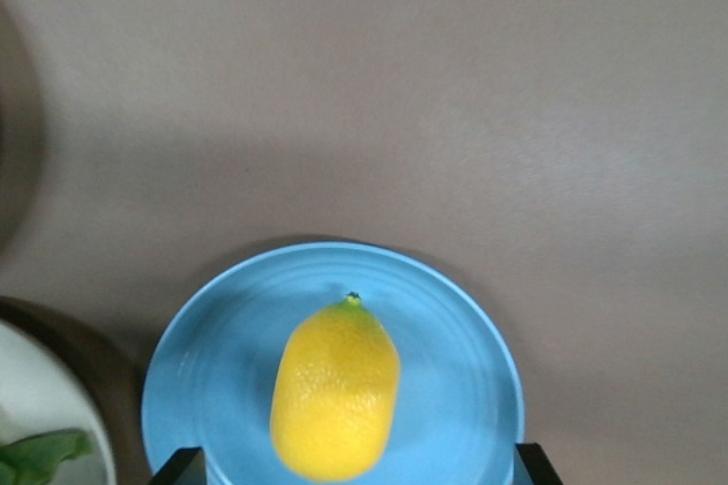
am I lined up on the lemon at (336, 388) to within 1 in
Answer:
Yes
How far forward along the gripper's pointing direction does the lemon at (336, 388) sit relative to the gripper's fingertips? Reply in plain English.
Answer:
2.5 in from the fingertips.
